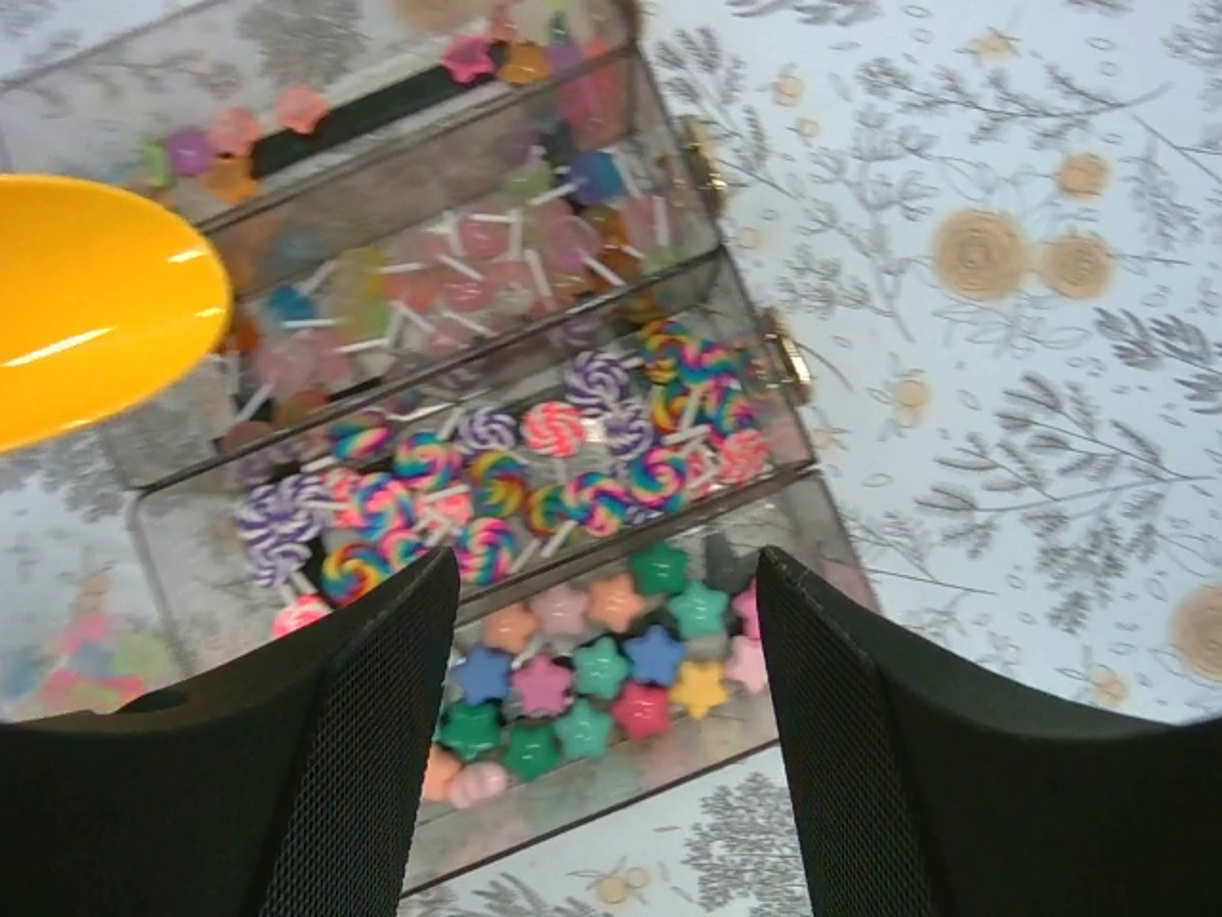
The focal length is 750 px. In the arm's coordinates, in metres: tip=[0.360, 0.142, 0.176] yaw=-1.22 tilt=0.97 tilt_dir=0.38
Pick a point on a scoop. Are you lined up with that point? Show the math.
Scoop: pixel (117, 300)
Going straight down, the gripper lands at: (626, 551)
Error right in the image ≈ -0.112 m
Error up in the image ≈ 0.059 m
Image right, in the arm's axes = (cos(yaw), sin(yaw)) = (cos(-1.22), sin(-1.22)) = (0.344, -0.939)
Image up, in the arm's axes = (-sin(yaw), cos(yaw)) = (0.939, 0.344)
Move = error right · image right + error up · image up = -0.112 · (0.344, -0.939) + 0.059 · (0.939, 0.344) = (0.017, 0.125) m
Target = tip + move = (0.360, 0.142) + (0.017, 0.125) = (0.377, 0.267) m
Length of the move = √(0.017² + 0.125²) = 0.126 m
Lined up (within 0.02 m)? 0.126 ≥ 0.02, so no
